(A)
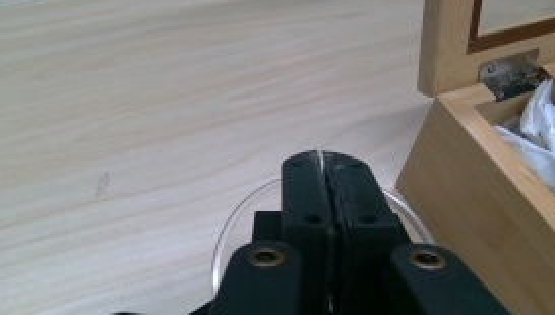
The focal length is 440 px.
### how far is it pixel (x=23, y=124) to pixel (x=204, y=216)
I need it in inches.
5.5

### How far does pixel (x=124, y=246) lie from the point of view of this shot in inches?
9.2

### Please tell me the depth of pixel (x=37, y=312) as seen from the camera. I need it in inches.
8.3

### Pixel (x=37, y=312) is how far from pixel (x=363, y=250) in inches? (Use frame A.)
7.6

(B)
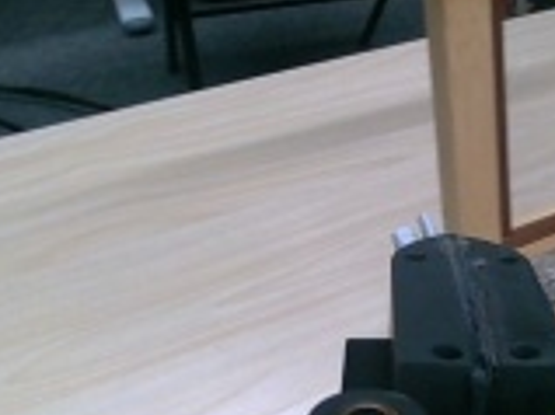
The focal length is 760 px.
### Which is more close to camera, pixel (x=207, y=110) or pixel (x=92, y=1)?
pixel (x=207, y=110)

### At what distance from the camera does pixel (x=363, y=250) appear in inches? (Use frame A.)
3.2

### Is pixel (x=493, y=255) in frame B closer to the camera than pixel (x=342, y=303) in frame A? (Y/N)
N

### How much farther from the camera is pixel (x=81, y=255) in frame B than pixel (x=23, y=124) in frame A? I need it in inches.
5.1

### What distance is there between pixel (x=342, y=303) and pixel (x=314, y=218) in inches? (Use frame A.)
0.7

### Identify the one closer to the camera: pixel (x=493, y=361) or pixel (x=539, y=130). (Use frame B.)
pixel (x=493, y=361)

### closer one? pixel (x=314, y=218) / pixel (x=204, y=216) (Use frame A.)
pixel (x=314, y=218)

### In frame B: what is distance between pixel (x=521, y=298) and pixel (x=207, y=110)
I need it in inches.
16.9

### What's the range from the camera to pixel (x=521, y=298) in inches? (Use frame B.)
3.6

